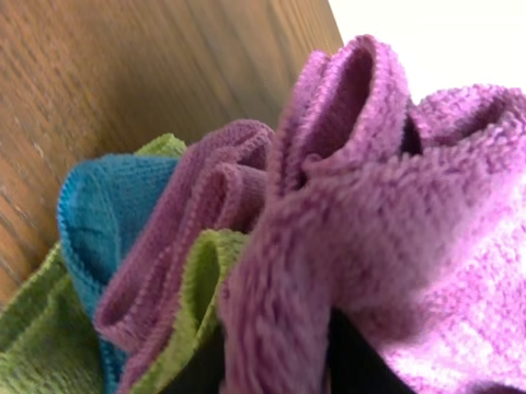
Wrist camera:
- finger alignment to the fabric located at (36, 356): 8 centimetres to the left, then 2 centimetres down
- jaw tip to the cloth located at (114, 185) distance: 7 centimetres
